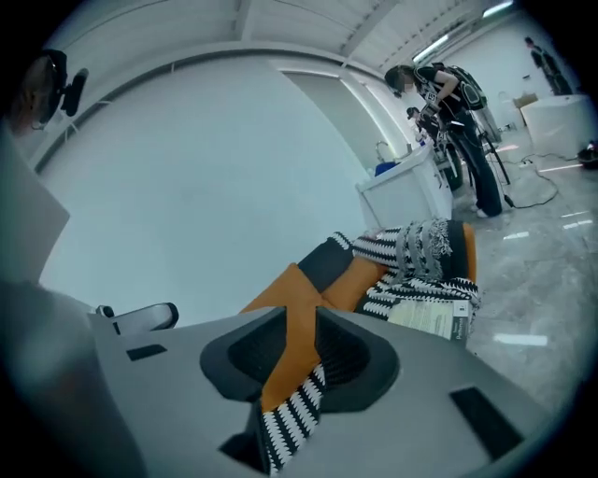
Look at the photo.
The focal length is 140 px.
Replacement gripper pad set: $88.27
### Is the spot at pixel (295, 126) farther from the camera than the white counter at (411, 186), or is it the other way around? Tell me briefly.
The spot at pixel (295, 126) is more distant.

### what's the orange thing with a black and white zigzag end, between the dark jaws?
It's a piece of patterned fabric.

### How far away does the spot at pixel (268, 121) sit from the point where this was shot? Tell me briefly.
Roughly 800 mm from the viewpoint.

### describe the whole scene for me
A gripper with dark jaws is in the foreground, with orange, black and white patterned fabric between and just beyond them. Behind it is a bright room with white walls and a shiny grey floor. On the right, people in dark clothes, one wearing a backpack, stand near a white counter.

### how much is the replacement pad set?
$88.27

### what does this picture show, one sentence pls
A wide-angle view from a gripper at some patterned textiles, in a white room with people working in the background.

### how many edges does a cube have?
12 edges

